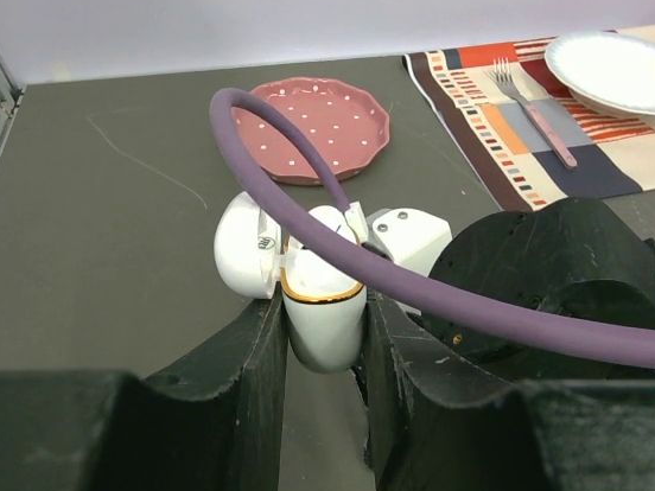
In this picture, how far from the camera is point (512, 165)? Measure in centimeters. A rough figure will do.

~55 cm.

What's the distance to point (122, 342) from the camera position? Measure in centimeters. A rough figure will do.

~39 cm.

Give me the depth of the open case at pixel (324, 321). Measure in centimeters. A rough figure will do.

~12 cm.

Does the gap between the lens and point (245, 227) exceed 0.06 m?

Yep.

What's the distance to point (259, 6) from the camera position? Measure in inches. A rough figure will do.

~25 in.

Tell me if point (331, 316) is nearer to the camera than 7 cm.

Nope.

